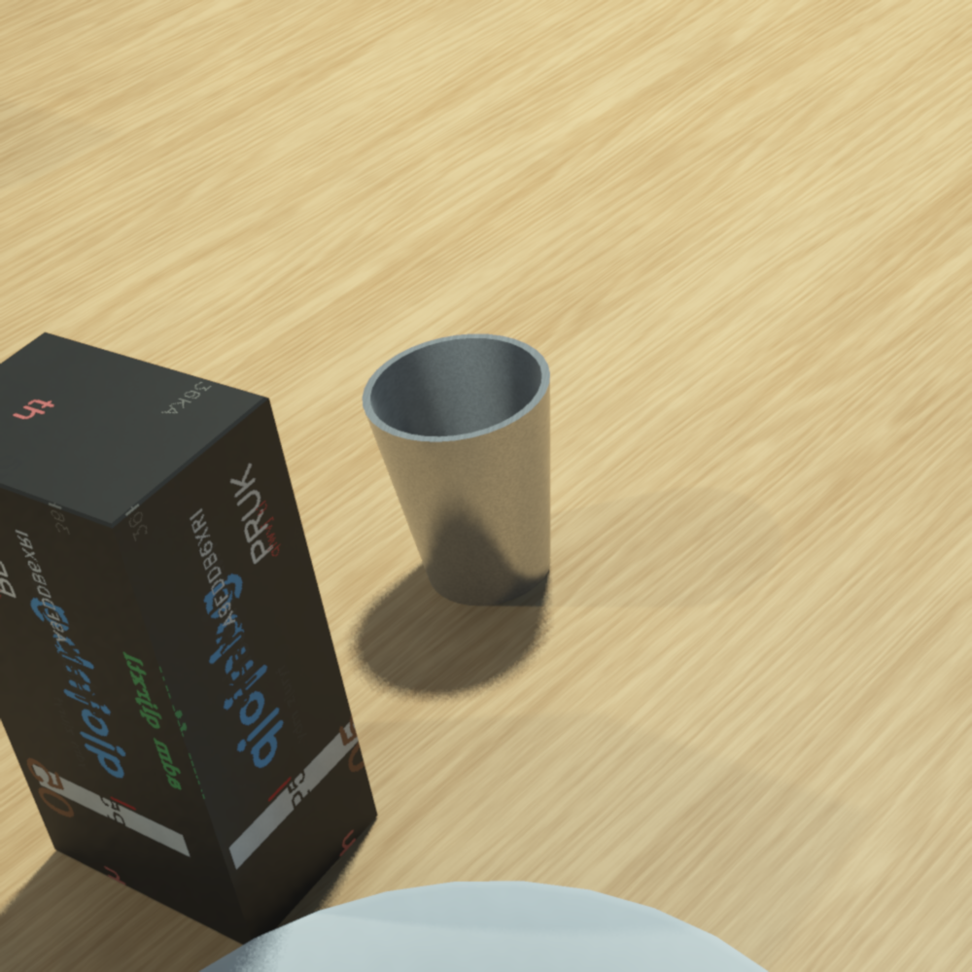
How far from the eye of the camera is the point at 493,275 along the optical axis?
89.6 cm

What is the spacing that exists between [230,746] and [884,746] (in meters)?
0.218

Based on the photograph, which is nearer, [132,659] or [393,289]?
[132,659]

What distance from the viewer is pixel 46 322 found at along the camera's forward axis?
0.924 m

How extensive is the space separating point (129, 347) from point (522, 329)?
0.193 meters

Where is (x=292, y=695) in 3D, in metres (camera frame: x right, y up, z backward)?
(-0.059, -0.064, -0.563)

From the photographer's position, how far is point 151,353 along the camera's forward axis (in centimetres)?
88.5

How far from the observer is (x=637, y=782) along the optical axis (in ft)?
2.018

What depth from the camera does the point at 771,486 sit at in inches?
28.83

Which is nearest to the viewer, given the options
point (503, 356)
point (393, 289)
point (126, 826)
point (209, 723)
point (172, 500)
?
point (172, 500)

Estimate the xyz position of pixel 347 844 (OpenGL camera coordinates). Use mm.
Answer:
(-46, -118, -609)

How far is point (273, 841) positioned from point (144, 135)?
61.6cm

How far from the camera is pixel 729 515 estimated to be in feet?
2.367

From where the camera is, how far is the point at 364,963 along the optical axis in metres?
0.553

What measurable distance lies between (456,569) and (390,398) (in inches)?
2.69

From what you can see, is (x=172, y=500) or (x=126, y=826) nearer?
(x=172, y=500)

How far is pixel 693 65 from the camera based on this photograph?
1.053 metres
